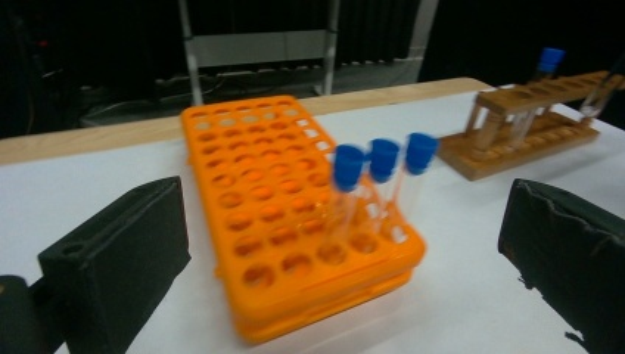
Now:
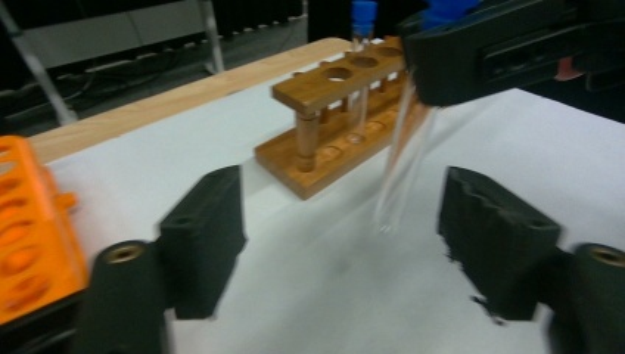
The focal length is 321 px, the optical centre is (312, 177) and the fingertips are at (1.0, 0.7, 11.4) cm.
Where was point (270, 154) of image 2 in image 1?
[446, 145]
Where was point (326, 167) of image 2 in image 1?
[489, 162]
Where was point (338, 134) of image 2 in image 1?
[499, 143]
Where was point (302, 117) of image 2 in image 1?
[495, 118]
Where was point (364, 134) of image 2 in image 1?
[518, 148]
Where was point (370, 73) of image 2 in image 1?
[546, 98]
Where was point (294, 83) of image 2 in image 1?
[493, 95]
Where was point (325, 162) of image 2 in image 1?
[488, 159]
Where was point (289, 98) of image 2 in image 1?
[491, 103]
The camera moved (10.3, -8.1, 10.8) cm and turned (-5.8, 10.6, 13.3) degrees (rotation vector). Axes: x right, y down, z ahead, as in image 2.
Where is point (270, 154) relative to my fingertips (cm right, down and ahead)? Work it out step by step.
Match in image 1: (446, 145)
Lens distortion: small
With the camera's turn undone = (446, 145) rotated by (5.8, -10.6, -13.3) degrees = (369, 92)
Shift in x = 369 - 270 = 99 px
Pixels from centre = 369 - 312 = 57 px
Depth = (focal length * move right - pixels from centre * move ahead) / shift = (321 * 10.3 - 57 * 10.8) / 99 = (3306.3 - 615.6) / 99 = 2690.7 / 99 = 27.2 cm
Right of the camera = (x - centre x) * depth / focal length = (270 - 312) * 27.2 / 321 = -3.6 cm
Down from the camera = (y - centre y) * depth / focal length = (154 - 177) * 27.2 / 321 = -1.9 cm
From the fingertips = (right, down, depth) - fingertips = (-3.6, -1.9, 27.2) - (1.0, 0.7, 11.4) = (-4.6, -2.6, 15.8) cm
Between the fingers? no
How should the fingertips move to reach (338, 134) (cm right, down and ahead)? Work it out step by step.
Match in image 1: (499, 143)
Lens distortion: small
With the camera's turn undone = (499, 143) rotated by (5.8, -10.6, -13.3) degrees = (415, 81)
Shift in x = 415 - 338 = 77 px
Pixels from centre = 415 - 312 = 103 px
Depth = (focal length * move right - pixels from centre * move ahead) / shift = (321 * 10.3 - 103 * 10.8) / 77 = (3306.3 - 1112.4) / 77 = 2193.9 / 77 = 28.5 cm
Right of the camera = (x - centre x) * depth / focal length = (338 - 312) * 28.5 / 321 = 2.3 cm
Down from the camera = (y - centre y) * depth / focal length = (134 - 177) * 28.5 / 321 = -3.8 cm
From the fingertips = (right, down, depth) - fingertips = (2.3, -3.8, 28.5) - (1.0, 0.7, 11.4) = (1.3, -4.5, 17.1) cm
Between the fingers? no
